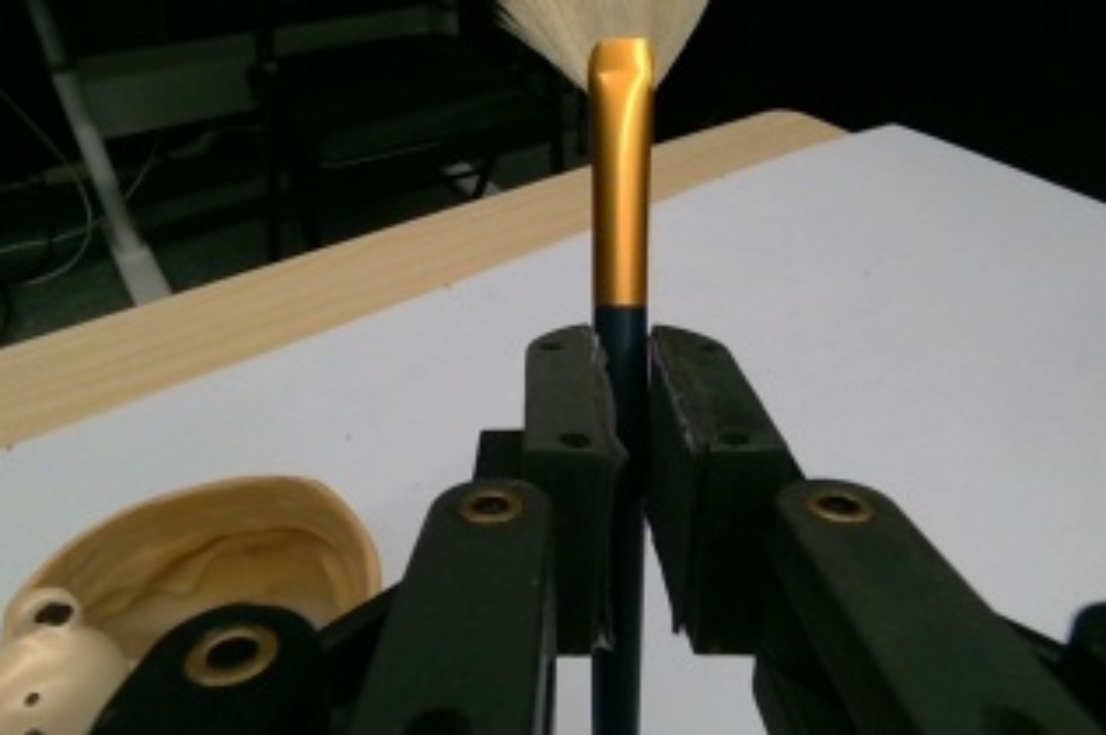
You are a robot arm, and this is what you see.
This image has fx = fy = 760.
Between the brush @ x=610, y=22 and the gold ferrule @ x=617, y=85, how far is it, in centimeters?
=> 1.2
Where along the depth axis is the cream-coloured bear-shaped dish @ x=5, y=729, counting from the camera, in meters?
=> 0.119
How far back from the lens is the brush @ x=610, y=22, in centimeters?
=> 9.7
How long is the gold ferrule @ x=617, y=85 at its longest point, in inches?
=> 1.3
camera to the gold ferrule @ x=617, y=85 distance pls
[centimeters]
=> 9.2
